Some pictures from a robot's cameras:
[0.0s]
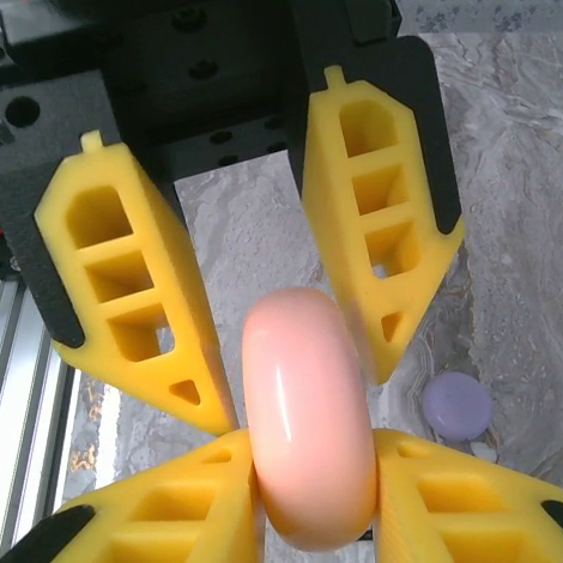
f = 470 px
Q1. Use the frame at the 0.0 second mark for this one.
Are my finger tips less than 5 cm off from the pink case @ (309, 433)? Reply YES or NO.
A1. YES

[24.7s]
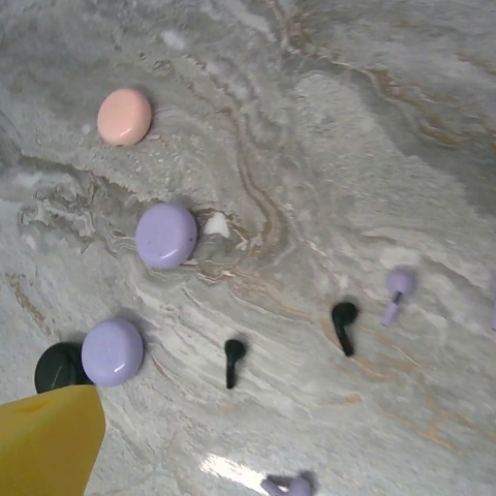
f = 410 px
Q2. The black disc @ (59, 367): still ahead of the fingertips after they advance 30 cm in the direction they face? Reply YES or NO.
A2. NO

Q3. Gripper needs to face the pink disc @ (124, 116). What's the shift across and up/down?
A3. 14.0 cm to the left and 3.0 cm up, roughly.

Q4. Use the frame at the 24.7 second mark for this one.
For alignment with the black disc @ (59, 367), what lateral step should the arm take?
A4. Around 18.0 cm to the left.

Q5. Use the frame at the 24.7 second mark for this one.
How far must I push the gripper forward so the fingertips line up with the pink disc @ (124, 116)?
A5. Looks like 27.3 cm.

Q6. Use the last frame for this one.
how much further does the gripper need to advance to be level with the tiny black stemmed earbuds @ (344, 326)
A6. Looks like 13.1 cm.

